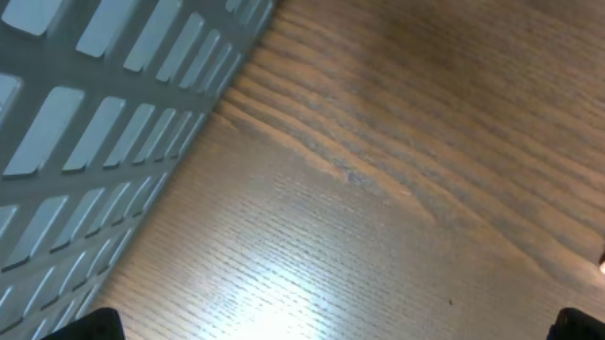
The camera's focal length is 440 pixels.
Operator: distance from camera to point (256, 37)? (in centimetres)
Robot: 27.9 centimetres.
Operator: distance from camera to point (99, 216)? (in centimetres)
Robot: 21.4 centimetres.
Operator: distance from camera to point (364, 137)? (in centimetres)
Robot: 27.2 centimetres.
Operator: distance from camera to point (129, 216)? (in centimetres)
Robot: 25.6 centimetres.
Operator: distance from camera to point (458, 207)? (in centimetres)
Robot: 26.3 centimetres.
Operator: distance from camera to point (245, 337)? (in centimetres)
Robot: 28.4 centimetres.
